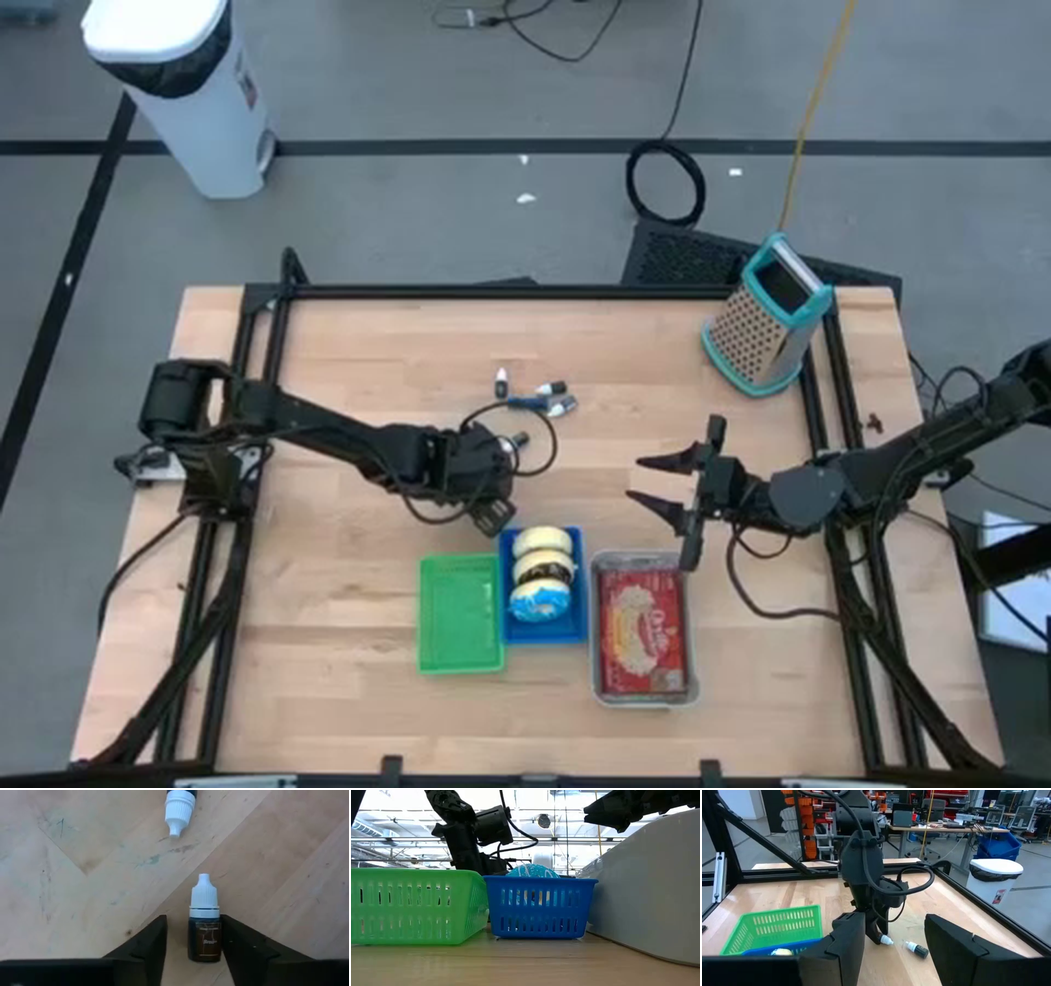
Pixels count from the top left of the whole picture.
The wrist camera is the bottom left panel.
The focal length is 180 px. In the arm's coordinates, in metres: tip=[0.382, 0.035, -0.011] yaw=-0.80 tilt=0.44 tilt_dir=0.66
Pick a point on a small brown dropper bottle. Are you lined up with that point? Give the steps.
Small brown dropper bottle: at (204, 932)
Where the gripper would land: (192, 920)
Offset right in the image ≈ 0.005 m
Offset up in the image ≈ -0.006 m
Image right, in the arm's axes = (cos(yaw), sin(yaw)) = (cos(-0.80), sin(-0.80)) = (0.697, -0.717)
Image up, in the arm's axes = (-sin(yaw), cos(yaw)) = (0.717, 0.697)
Move = offset right * image right + offset up * image up = 0.005 * (0.697, -0.717) + (-0.006) * (0.717, 0.697) = (-0.001, -0.008) m
Target = tip + move = (0.382, 0.035) + (-0.001, -0.008) = (0.381, 0.027) m
Length of the move = sqrt((-0.001)^2 + (-0.008)^2) = 0.008 m
Lined up (within 0.02 m)? 0.008 < 0.02, so yes
